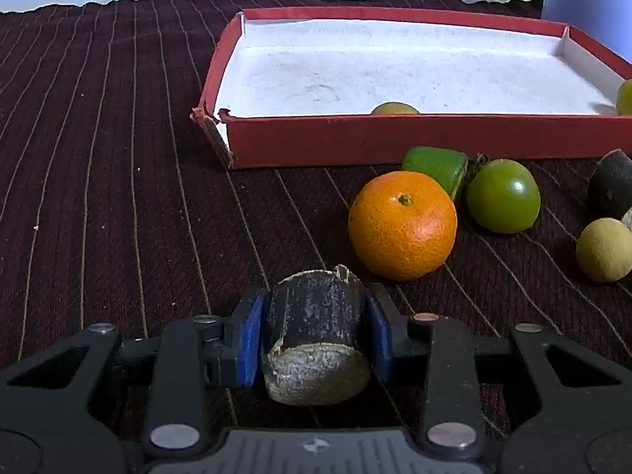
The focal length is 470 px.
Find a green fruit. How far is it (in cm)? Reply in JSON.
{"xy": [503, 196], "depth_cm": 19.1}
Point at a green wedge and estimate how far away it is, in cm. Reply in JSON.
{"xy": [435, 168], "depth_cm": 19.9}
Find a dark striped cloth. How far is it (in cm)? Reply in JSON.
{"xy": [66, 156], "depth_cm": 25.0}
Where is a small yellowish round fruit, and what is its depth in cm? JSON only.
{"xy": [605, 251], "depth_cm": 16.9}
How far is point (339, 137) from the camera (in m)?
0.230
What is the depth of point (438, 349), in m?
0.087
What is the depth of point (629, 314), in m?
0.160
